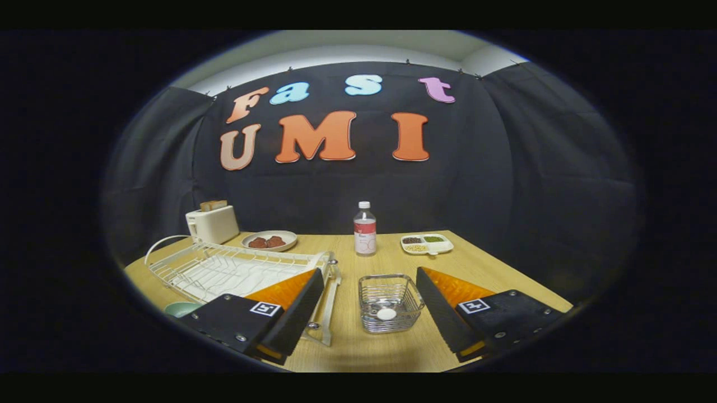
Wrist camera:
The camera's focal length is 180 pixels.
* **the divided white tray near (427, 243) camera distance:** 55.8 cm
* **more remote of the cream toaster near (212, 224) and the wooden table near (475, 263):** the cream toaster
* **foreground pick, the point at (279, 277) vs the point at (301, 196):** the point at (279, 277)
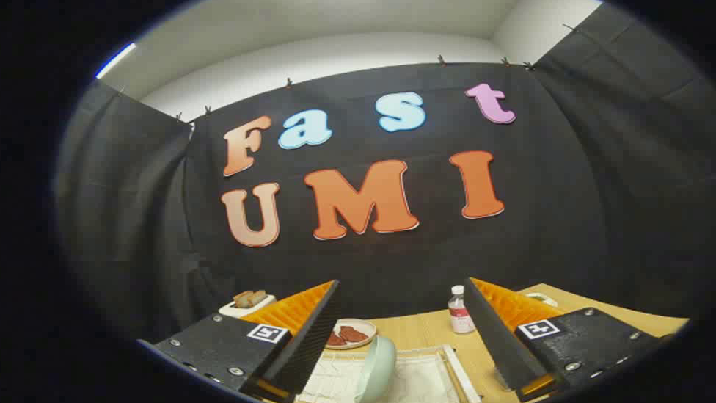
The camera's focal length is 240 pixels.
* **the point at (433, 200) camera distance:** 76.6 cm
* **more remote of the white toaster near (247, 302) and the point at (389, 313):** the point at (389, 313)
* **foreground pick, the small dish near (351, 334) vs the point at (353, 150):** the small dish near (351, 334)
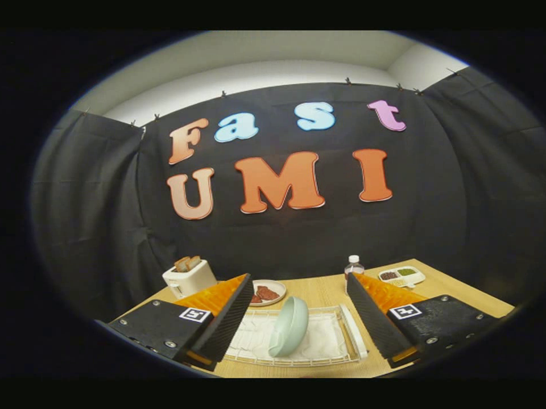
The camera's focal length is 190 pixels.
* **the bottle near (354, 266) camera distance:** 48.6 cm
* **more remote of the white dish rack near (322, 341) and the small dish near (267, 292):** the small dish
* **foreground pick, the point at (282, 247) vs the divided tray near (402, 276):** the divided tray near (402, 276)
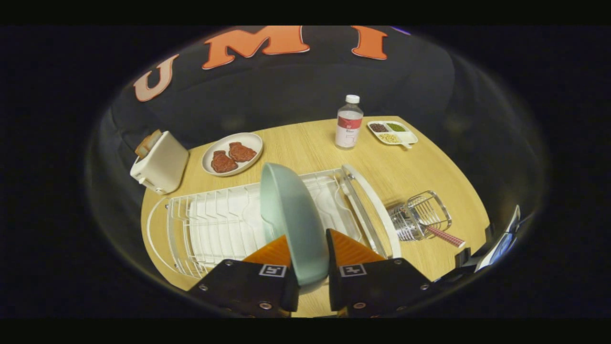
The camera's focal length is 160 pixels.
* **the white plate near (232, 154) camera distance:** 41.1 cm
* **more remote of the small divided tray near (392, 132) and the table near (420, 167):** the small divided tray
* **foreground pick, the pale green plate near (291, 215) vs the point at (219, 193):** the pale green plate near (291, 215)
